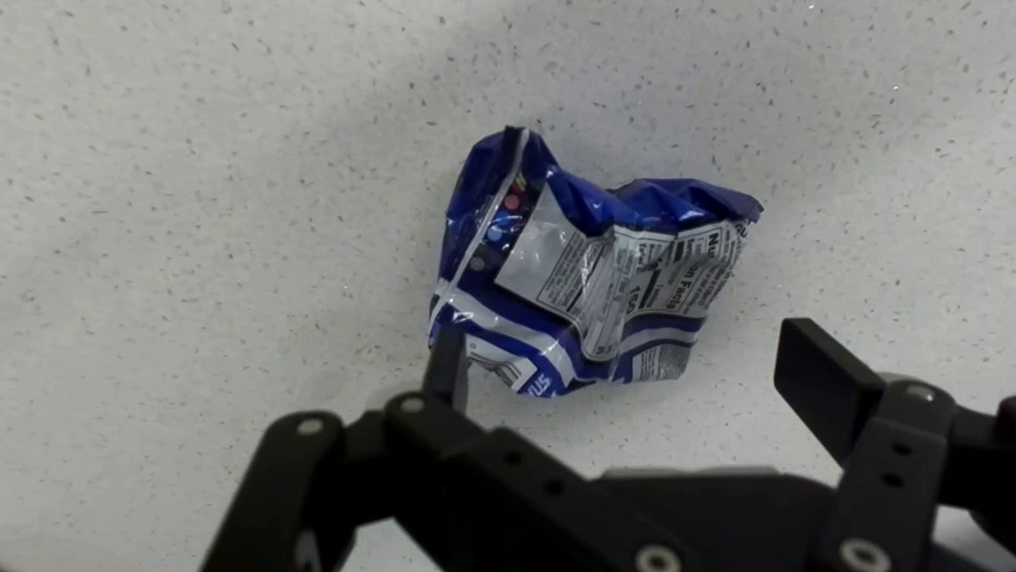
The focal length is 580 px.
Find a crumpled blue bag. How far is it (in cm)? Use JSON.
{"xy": [595, 279], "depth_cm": 19.8}
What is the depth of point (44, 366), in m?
0.276
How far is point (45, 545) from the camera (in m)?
0.339
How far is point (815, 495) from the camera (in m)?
0.093
